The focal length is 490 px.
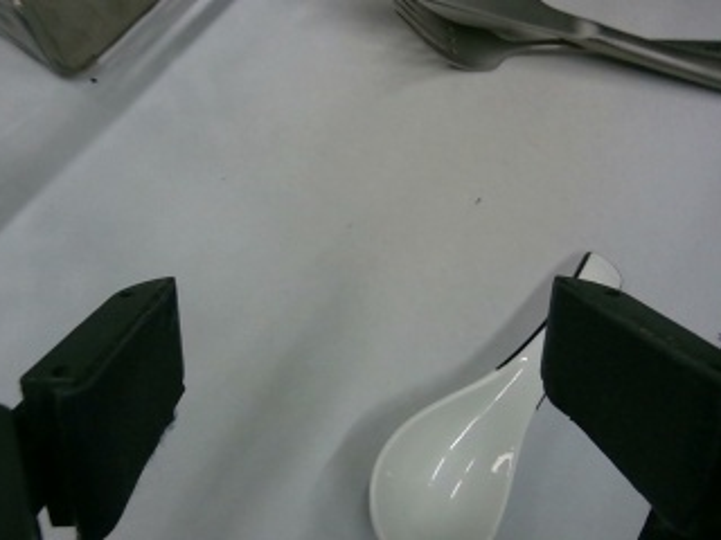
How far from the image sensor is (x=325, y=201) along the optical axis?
0.618 feet

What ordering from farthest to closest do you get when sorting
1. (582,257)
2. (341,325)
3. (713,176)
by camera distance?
(713,176) > (582,257) > (341,325)

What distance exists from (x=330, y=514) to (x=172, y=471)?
2.08 inches

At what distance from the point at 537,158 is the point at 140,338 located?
18.1 centimetres

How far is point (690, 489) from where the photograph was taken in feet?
0.185

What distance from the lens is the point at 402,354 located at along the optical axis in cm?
17.7

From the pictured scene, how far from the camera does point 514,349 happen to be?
0.604ft

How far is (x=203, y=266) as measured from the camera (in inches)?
6.83

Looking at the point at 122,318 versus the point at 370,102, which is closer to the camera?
the point at 122,318

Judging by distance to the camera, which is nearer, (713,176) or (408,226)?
(408,226)

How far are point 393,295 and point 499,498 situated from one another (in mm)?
75

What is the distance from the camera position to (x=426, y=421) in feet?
0.526

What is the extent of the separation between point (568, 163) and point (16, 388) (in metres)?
0.225

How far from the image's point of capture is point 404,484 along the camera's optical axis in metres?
0.149

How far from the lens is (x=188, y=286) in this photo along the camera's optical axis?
17.1cm

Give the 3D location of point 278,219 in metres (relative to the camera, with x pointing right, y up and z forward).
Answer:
(-0.031, 0.019, 0.183)

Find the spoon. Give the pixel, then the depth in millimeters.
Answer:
[456,448], 162 millimeters

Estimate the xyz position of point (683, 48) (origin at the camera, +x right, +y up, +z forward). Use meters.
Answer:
(0.144, 0.099, 0.228)
